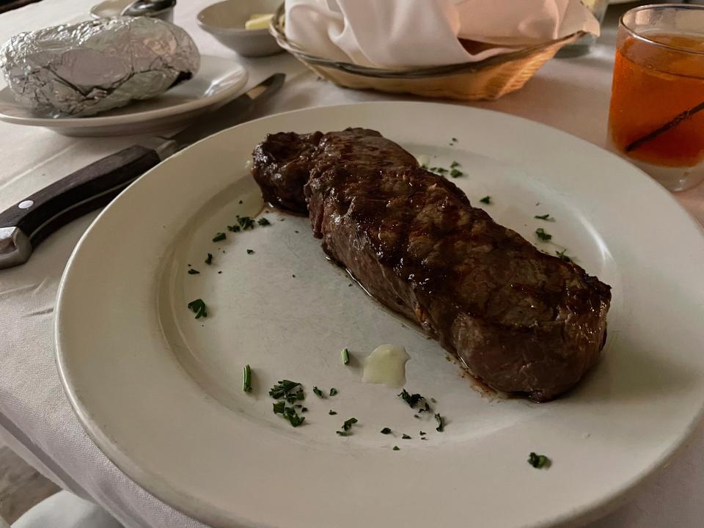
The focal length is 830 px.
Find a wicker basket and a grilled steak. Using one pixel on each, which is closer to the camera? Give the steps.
Wicker basket: pixel (433, 77), depth: about 59.3 cm
Grilled steak: pixel (440, 260), depth: about 40.5 cm
Depths: 40.5 < 59.3
Answer: grilled steak
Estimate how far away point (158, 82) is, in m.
0.640
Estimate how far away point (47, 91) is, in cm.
60.6
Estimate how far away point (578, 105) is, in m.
0.637
